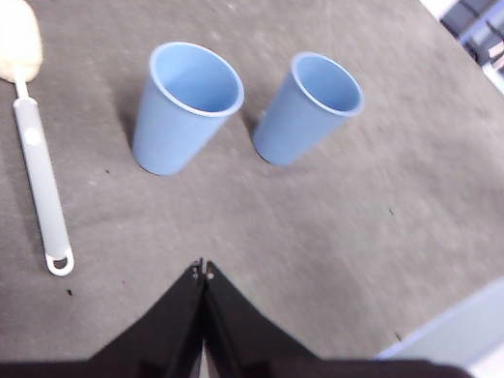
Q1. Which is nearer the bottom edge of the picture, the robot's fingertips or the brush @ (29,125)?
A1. The robot's fingertips

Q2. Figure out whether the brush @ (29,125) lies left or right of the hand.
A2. Left

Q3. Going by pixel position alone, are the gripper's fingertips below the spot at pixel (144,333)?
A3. No

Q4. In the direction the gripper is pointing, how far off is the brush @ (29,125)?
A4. 0.259 m

